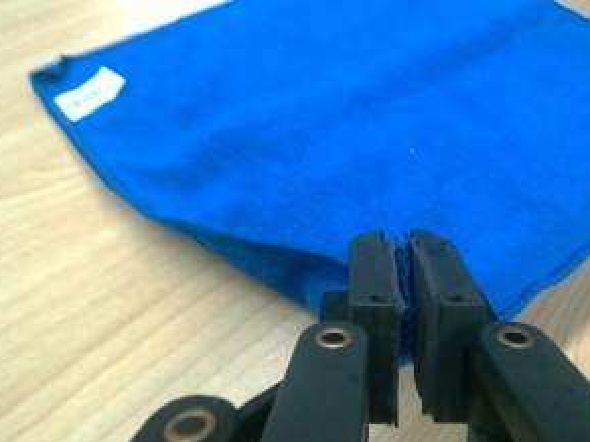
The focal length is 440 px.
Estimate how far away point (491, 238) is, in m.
0.18
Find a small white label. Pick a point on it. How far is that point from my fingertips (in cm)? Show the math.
Where the fingertips would meet: at (388, 272), depth ≈ 11.4 cm
Small white label: at (84, 100), depth ≈ 23.1 cm
Forward = object depth - fingertip depth = 23.1 - 11.4 = 11.7 cm
Right of the fingertips ≈ -15.1 cm
Down from the fingertips ≈ -8.3 cm
Total distance = √(forward² + right² + down²) = √(11.7² + (-15.1)² + (-8.3)²) = 20.8 cm
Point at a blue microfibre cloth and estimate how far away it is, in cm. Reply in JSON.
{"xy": [311, 122], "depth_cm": 21.7}
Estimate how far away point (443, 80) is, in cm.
23.9
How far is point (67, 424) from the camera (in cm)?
14.4
